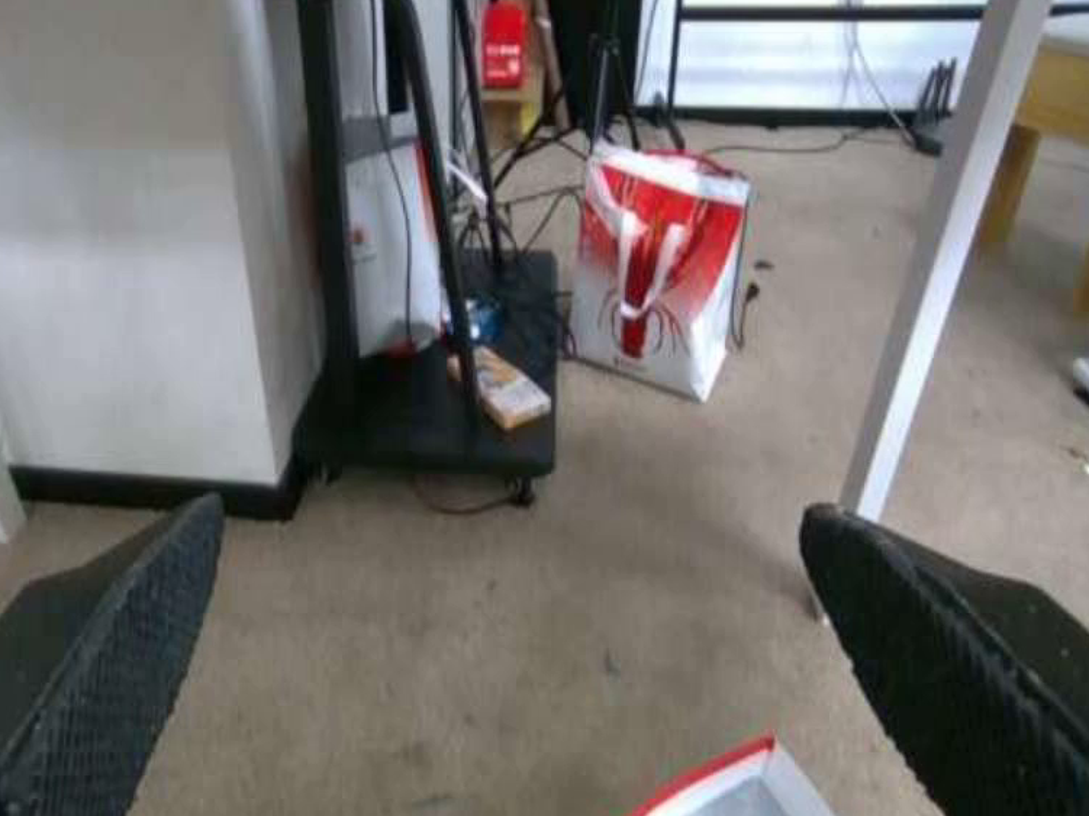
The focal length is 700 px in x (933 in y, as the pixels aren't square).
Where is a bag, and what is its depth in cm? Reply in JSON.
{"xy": [661, 212], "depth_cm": 121.2}
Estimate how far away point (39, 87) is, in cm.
83.4
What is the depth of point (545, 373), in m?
1.211
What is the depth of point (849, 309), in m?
1.564
